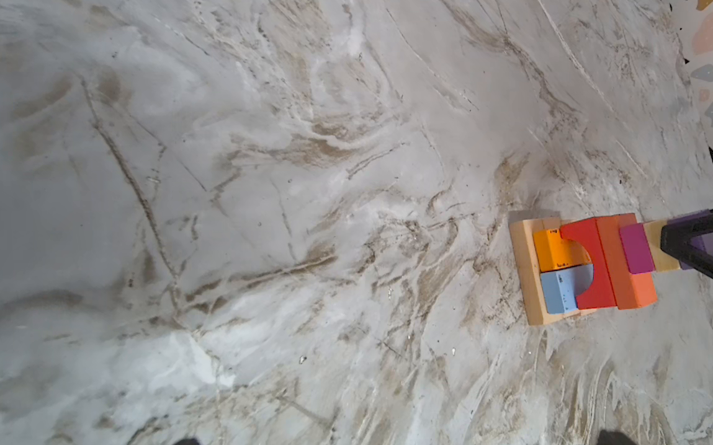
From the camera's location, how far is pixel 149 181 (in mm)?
206

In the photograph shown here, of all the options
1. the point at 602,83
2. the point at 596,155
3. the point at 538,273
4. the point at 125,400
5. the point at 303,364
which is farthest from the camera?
the point at 602,83

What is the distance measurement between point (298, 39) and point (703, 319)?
547mm

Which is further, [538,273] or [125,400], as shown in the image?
[538,273]

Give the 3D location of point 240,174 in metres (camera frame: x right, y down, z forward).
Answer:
(-0.058, -0.023, 0.227)

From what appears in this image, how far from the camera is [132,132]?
207mm

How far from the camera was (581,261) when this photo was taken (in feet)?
0.945

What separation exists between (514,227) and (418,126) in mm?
107

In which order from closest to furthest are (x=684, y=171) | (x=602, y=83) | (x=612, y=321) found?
1. (x=612, y=321)
2. (x=602, y=83)
3. (x=684, y=171)

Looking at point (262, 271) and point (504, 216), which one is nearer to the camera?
point (262, 271)

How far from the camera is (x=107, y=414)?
0.589 ft

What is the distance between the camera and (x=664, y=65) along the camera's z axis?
57.1 cm

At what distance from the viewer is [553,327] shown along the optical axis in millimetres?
323

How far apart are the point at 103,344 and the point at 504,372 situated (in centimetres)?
23.6

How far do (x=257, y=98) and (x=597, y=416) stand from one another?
13.53 inches

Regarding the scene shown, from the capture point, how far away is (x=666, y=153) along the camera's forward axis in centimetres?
50.9

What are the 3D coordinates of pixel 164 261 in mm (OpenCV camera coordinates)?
(-85, 17, 201)

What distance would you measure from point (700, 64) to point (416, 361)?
76.0cm

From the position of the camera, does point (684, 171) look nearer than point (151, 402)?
No

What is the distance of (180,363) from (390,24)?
0.798ft

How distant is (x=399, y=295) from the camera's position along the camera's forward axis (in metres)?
0.258

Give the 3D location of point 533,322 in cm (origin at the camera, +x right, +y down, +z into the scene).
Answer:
(13.6, 7.1, 30.5)

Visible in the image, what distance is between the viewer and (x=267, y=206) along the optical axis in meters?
0.230
